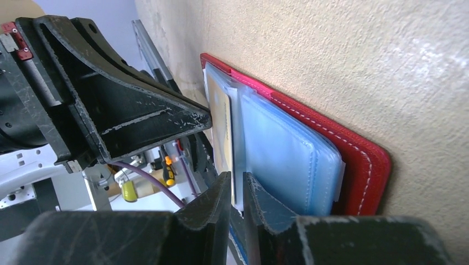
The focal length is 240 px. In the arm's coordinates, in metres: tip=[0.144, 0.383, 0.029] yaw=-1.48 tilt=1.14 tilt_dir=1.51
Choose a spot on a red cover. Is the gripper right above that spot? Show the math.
Red cover: pixel (365, 157)
Spot straight below the gripper: (240, 176)
Gap right in the image ≈ 0.059 m
Gap up in the image ≈ 0.062 m
Image right, in the arm's axes = (cos(yaw), sin(yaw)) = (cos(-1.48), sin(-1.48)) = (0.091, -0.996)
Image up, in the arm's axes = (-sin(yaw), cos(yaw)) = (0.996, 0.091)
Move = gap right × image right + gap up × image up = 0.059 × (0.091, -0.996) + 0.062 × (0.996, 0.091) = (0.067, -0.053) m
New position = tip + move = (0.144, 0.383) + (0.067, -0.053) = (0.211, 0.330) m
Length of the move = √(0.067² + (-0.053)²) = 0.085 m
Lined up (within 0.02 m)? 0.085 ≥ 0.02, so no
